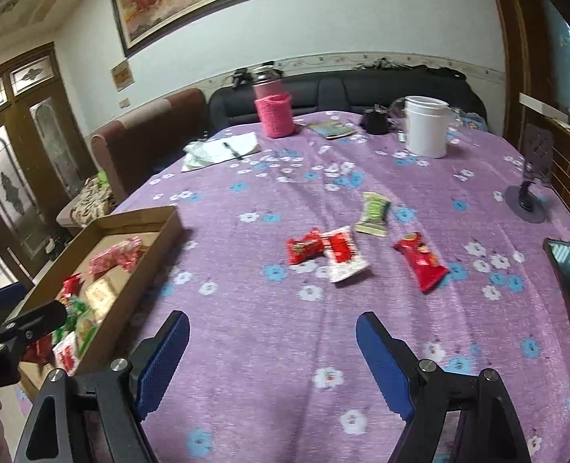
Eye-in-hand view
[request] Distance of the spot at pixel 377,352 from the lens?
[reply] 8.6cm
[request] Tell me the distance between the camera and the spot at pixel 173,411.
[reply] 13.9cm
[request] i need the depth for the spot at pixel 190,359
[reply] 17.7cm
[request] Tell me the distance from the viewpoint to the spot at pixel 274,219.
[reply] 31.3cm
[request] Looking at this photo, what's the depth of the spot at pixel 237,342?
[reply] 18.6cm
